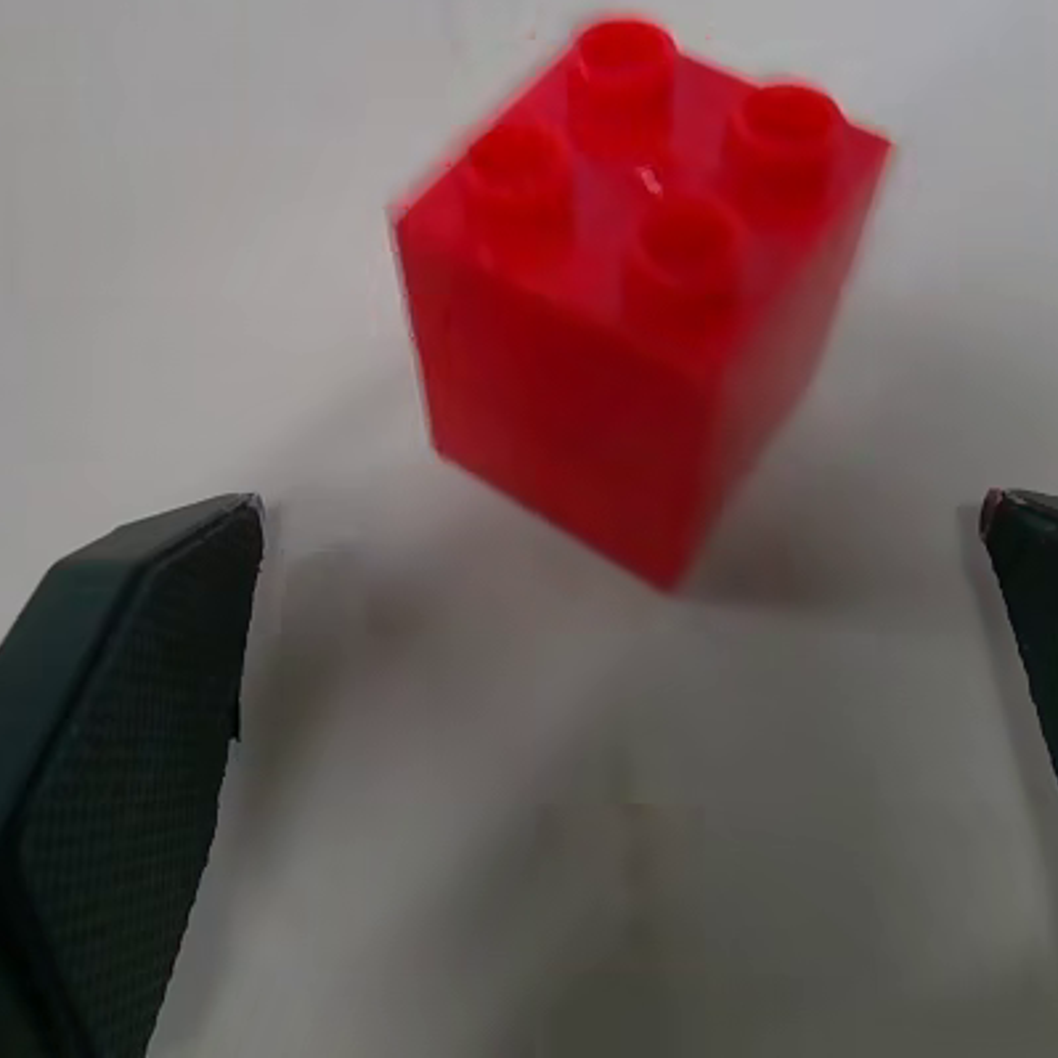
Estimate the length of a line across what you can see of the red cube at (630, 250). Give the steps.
True size: about 4.6 cm
Endpoints: (487, 481), (738, 78)
Size in the image = sqrt((738 - 487)^2 + (481 - 78)^2) = 475 px
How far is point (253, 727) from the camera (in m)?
0.097
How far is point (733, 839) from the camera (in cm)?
9.1
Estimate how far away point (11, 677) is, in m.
0.063
